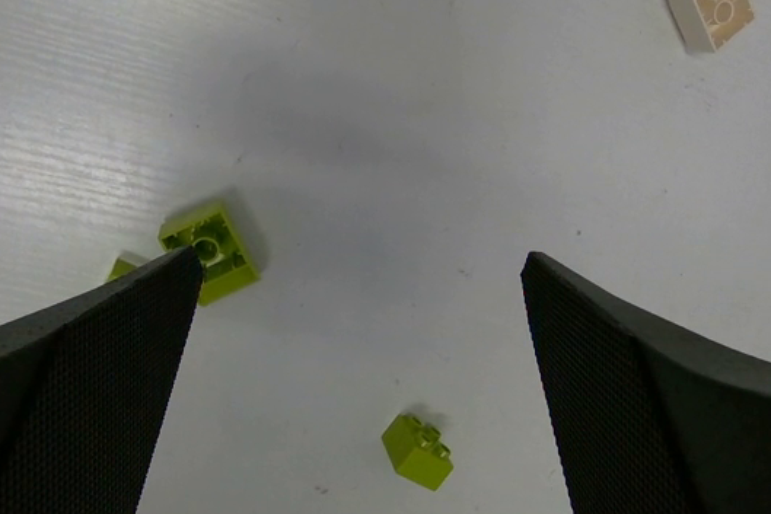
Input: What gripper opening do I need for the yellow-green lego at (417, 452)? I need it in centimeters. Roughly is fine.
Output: 4 centimeters
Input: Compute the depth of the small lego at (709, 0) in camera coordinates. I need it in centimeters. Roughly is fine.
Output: 30 centimeters
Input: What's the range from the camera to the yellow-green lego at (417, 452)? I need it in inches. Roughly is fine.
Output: 13 inches
